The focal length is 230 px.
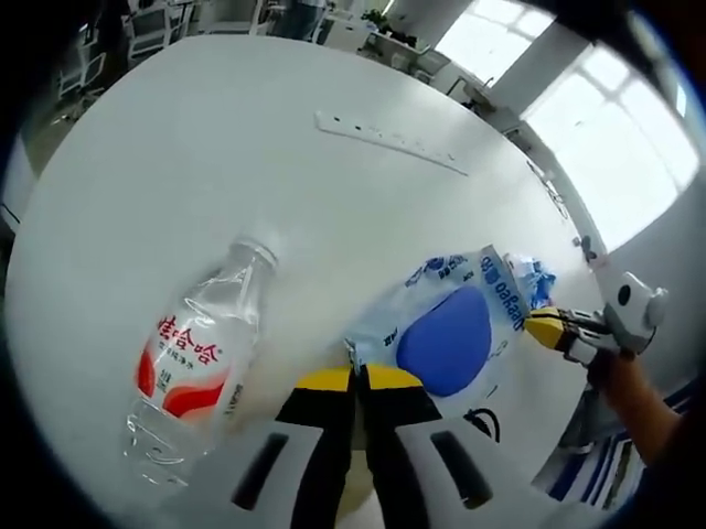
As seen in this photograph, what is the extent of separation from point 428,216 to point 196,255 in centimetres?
24.2

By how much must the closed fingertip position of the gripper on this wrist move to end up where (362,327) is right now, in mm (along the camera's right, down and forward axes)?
(4, -14, 2)

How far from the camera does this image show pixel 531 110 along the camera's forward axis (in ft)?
5.33

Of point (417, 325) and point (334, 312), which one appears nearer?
point (417, 325)

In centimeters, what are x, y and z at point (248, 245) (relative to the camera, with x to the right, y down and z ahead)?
(-6.1, -0.9, 11.8)

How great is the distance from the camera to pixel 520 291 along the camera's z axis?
20.2 centimetres

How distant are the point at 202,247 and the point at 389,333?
5.67 inches

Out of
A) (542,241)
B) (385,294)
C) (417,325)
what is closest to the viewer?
(417,325)

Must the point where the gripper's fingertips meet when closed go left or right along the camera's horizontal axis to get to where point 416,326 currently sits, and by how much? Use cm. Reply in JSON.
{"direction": "right", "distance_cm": 3.9}

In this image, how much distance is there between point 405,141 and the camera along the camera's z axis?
0.34m

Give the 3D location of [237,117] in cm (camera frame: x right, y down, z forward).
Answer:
(-14.8, -17.6, 21.3)

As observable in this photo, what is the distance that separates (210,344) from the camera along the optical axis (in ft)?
0.26

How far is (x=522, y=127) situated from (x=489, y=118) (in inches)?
46.61

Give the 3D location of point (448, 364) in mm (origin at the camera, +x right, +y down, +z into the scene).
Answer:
(61, 70, 140)

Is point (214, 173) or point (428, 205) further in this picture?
point (428, 205)

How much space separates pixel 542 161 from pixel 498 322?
2.51m

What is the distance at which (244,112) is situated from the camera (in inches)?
8.69

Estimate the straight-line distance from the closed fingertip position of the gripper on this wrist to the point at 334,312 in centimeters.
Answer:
4.8

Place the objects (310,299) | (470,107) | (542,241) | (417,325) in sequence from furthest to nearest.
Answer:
(470,107)
(542,241)
(310,299)
(417,325)

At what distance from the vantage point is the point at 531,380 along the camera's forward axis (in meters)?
0.23

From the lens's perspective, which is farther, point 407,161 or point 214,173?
point 407,161

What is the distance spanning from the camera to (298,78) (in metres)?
0.31

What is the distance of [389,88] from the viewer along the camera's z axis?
1.514ft

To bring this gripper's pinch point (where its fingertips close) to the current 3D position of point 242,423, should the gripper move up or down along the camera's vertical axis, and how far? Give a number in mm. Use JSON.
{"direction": "down", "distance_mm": 51}

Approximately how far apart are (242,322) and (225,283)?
2.1cm

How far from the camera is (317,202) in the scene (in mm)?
205

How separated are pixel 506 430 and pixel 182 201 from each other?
41.1 cm
